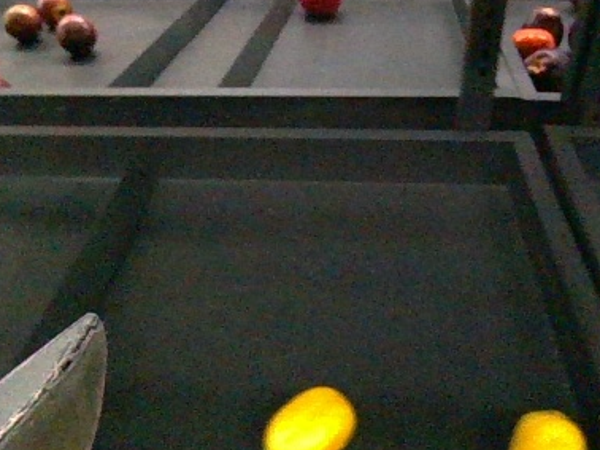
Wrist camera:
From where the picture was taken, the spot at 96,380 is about 9.7 cm away.
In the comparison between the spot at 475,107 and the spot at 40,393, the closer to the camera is the spot at 40,393.
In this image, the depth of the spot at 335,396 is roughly 55.7 cm.
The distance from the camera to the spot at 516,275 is 74.0 cm.
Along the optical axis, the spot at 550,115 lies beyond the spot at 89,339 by 80.6 cm.
